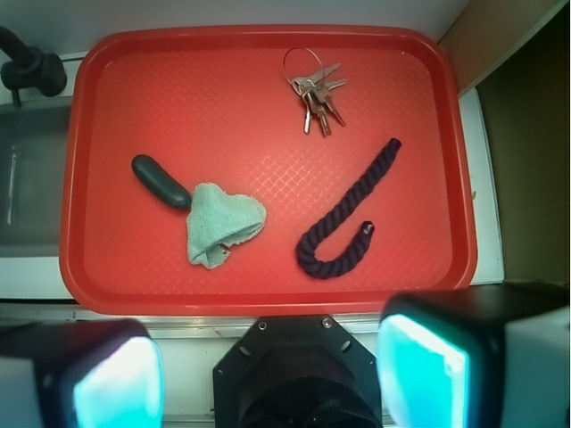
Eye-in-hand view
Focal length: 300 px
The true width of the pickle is 0.9in.
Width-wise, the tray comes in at 15.8in.
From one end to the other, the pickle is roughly 2.8in.
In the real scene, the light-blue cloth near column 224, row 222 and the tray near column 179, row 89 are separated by 6.1in, point to point.
